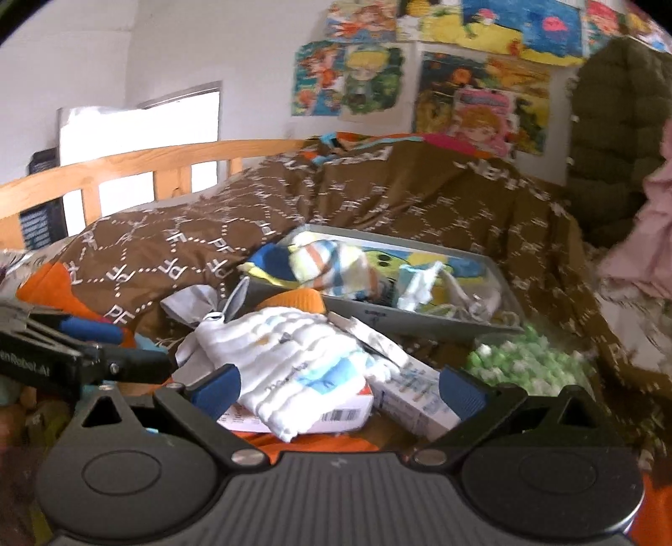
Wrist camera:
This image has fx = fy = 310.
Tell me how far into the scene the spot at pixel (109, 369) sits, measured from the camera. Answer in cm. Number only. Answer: 13.4
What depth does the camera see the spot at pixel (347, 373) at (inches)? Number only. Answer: 8.4
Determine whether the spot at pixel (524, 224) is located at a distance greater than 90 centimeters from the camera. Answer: no
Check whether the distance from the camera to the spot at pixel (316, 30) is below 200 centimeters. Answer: yes
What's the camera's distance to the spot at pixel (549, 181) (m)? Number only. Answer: 0.926
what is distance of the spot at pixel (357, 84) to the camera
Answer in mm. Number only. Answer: 1087
